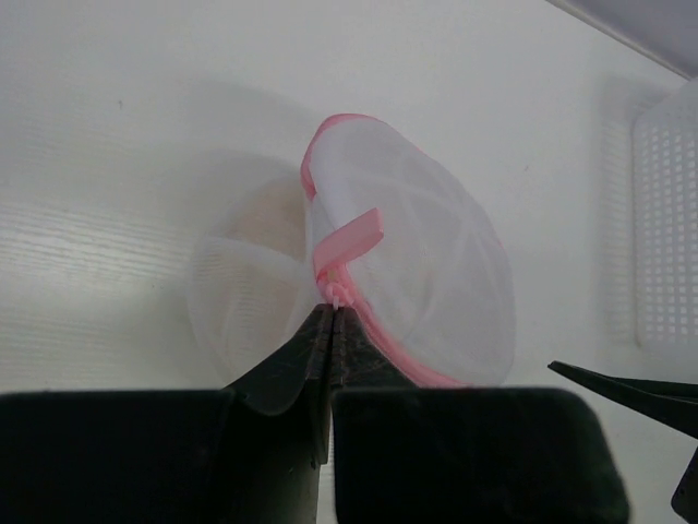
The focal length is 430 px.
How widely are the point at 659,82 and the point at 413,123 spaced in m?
0.37

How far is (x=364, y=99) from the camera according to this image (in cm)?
35.7

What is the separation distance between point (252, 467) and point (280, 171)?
300mm

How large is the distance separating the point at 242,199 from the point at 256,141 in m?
0.05

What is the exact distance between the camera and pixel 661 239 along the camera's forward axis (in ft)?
1.48

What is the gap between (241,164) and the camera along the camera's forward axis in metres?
0.31

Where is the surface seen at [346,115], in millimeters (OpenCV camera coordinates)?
(-5, -123, 343)

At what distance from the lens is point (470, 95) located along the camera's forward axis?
40.3 cm

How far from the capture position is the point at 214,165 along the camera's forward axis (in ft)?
1.00

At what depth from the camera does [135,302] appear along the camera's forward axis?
28.2cm

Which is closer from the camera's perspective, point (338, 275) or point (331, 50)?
point (338, 275)

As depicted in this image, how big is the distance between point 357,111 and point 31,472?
1.165ft

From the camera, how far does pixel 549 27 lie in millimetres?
450

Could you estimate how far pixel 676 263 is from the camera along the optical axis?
432mm

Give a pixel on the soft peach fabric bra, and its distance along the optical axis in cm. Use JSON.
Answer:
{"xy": [260, 218], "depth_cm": 31.8}

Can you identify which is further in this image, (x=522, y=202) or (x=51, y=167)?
(x=522, y=202)

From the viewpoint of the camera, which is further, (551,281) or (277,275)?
(551,281)

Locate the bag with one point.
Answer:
[420,284]

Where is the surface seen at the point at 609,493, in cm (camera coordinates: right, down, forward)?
(1.8, 1.6, 3.0)
